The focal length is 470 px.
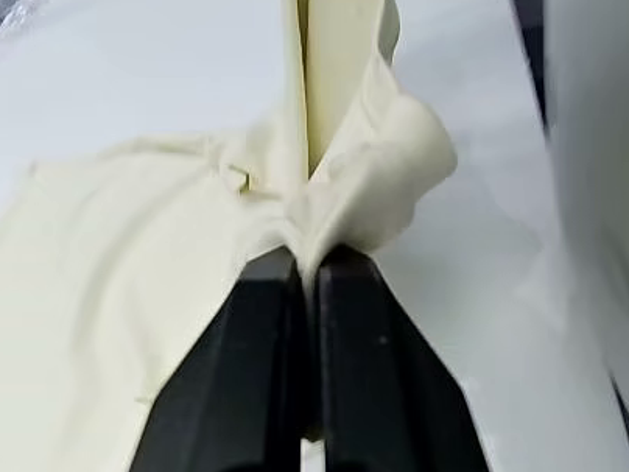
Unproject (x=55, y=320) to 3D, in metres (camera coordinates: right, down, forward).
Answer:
(-0.175, 0.057, 0.331)

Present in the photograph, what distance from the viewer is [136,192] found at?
37.9 cm

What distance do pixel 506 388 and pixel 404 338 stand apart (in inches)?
6.30

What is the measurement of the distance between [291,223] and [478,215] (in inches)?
7.84

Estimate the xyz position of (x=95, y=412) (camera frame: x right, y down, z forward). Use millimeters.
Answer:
(-123, 100, 272)

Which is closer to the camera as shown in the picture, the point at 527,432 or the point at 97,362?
the point at 527,432

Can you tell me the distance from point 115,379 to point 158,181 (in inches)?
6.17

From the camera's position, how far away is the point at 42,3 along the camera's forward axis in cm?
80.9

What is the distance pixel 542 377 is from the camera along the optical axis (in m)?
0.197

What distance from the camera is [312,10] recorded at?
14.1cm

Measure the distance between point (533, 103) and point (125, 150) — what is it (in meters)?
0.330

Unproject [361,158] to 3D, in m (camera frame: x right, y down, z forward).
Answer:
(0.009, -0.015, 0.092)

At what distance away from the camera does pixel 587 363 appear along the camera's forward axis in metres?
0.193

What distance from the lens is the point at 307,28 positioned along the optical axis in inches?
5.66

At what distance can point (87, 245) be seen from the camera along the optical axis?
0.365 m

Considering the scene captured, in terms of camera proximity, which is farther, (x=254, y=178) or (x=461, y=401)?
(x=254, y=178)

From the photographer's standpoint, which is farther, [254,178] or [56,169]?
[56,169]

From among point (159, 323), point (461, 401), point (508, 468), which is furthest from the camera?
point (159, 323)

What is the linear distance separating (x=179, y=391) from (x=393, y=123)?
6.5 centimetres

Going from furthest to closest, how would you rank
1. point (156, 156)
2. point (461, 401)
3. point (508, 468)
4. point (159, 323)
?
point (156, 156) > point (159, 323) > point (508, 468) > point (461, 401)

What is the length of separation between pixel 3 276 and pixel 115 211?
10.5 cm

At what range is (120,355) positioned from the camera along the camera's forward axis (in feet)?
0.956

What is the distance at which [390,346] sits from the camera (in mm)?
64
